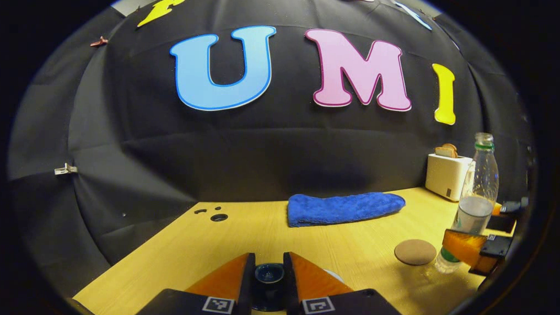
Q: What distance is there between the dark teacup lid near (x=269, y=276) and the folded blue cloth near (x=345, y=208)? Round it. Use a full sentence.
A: The distance separating the dark teacup lid near (x=269, y=276) and the folded blue cloth near (x=345, y=208) is roughly 0.43 meters.
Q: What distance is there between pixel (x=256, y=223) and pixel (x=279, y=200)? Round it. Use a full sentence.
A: The distance separating pixel (x=256, y=223) and pixel (x=279, y=200) is roughly 0.16 meters.
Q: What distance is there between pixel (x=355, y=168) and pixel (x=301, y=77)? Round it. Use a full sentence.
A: The distance separating pixel (x=355, y=168) and pixel (x=301, y=77) is roughly 0.36 meters.
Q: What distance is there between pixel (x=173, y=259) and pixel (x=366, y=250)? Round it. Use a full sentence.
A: The distance separating pixel (x=173, y=259) and pixel (x=366, y=250) is roughly 0.40 meters.
